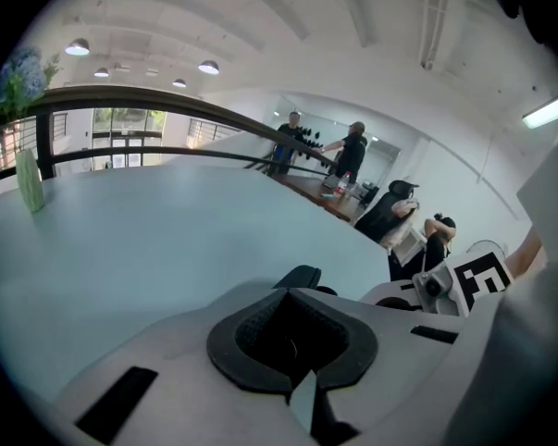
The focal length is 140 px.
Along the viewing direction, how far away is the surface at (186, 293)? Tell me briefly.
The camera sees the surface at (186, 293) at a depth of 5.9 in.
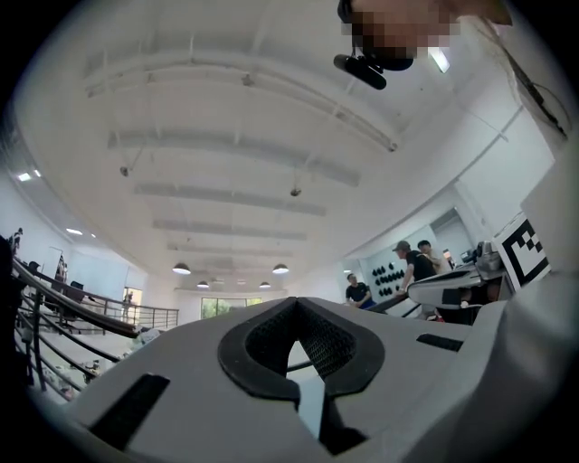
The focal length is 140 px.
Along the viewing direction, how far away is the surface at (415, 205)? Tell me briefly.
The camera sees the surface at (415, 205) at a depth of 70.1 in.
